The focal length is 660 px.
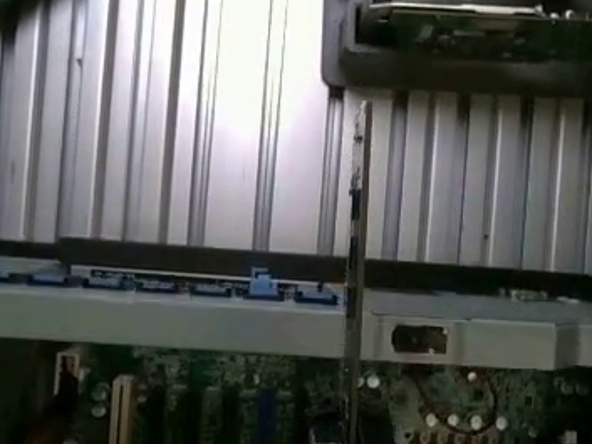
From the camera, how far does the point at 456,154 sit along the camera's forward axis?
1.330 feet

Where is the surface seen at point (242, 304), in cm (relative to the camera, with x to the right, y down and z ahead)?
(-1.9, 3.0, 23.9)

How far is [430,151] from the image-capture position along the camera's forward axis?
1.327ft

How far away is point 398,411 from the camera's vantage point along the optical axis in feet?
1.25

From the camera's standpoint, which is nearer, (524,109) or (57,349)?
(57,349)

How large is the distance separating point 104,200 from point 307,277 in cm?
12.8

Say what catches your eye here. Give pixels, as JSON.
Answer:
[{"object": "ram", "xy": [356, 268]}]

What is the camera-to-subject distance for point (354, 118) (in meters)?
0.40

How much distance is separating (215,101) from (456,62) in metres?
0.14

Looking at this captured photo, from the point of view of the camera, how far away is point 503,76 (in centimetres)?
40.0

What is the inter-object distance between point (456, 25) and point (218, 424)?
0.25 metres

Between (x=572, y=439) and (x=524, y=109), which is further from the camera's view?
(x=524, y=109)

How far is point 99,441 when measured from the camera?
14.57 inches

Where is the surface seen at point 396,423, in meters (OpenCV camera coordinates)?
(0.059, 0.117, 0.381)

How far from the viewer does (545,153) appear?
0.41 metres

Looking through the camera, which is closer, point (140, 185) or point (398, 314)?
point (398, 314)

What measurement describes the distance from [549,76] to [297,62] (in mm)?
153

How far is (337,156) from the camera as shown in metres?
0.40
